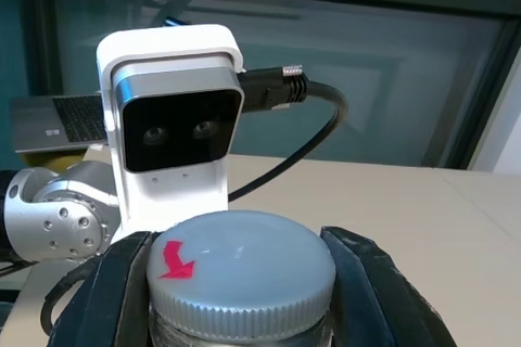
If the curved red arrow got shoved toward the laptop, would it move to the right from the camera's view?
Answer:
No
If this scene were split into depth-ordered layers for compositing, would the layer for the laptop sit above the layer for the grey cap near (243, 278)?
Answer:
No
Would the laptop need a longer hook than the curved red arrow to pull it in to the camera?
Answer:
Yes
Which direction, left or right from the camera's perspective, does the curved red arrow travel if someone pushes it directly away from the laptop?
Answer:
Right
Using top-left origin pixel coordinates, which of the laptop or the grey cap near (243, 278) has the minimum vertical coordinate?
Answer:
The laptop
